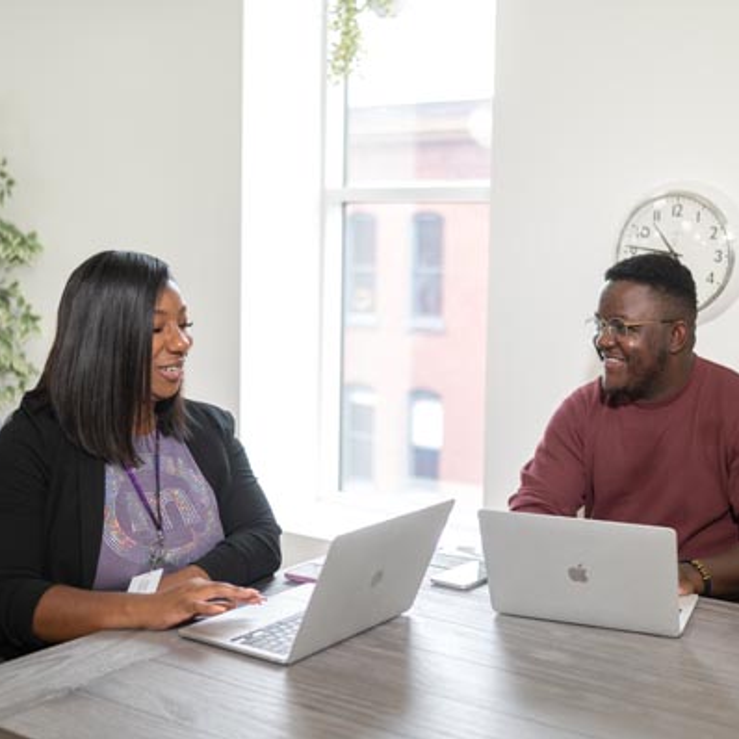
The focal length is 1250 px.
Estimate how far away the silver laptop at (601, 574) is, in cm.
200.2
